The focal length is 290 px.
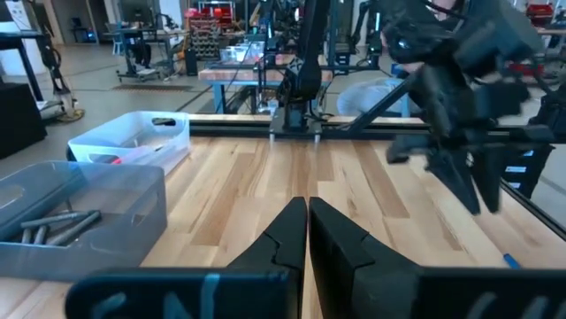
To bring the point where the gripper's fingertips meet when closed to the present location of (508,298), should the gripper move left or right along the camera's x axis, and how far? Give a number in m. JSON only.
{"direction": "right", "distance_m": 0.019}

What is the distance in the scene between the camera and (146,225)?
34.4cm

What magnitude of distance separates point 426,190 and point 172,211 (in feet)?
1.360

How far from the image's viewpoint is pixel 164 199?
1.269ft

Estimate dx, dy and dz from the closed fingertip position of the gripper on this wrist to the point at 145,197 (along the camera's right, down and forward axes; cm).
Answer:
(-17.5, 2.3, 22.8)

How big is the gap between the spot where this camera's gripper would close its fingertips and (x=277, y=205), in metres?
0.344

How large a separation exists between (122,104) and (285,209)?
4.484 m

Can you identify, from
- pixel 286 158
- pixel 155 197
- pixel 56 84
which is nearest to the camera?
pixel 155 197

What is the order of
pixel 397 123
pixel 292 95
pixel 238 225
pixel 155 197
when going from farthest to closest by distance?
pixel 397 123
pixel 292 95
pixel 238 225
pixel 155 197

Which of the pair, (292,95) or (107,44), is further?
(107,44)

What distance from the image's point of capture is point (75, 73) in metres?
4.684

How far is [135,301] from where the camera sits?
3.7 cm

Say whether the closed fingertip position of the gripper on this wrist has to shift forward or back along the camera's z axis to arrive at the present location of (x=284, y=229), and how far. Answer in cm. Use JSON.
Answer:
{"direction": "back", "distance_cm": 3.2}

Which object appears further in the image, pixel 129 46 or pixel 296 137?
pixel 129 46

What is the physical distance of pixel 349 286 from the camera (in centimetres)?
6.1

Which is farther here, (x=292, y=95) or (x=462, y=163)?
(x=292, y=95)

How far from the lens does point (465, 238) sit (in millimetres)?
375

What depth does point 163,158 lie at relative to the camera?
51.8 cm

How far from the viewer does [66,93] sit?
139.61 inches

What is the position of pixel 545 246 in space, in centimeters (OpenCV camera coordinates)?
(33.0, 10.8, 36.0)

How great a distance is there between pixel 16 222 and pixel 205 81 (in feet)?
4.668

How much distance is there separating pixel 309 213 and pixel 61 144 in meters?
3.342

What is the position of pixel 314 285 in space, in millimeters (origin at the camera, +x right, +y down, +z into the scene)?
(32, 134, 310)

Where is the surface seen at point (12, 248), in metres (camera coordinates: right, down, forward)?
(-0.273, 0.087, 0.285)

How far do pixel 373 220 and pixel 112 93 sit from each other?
5.009 metres

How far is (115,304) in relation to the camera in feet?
0.121

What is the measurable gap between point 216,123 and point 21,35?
386.6cm
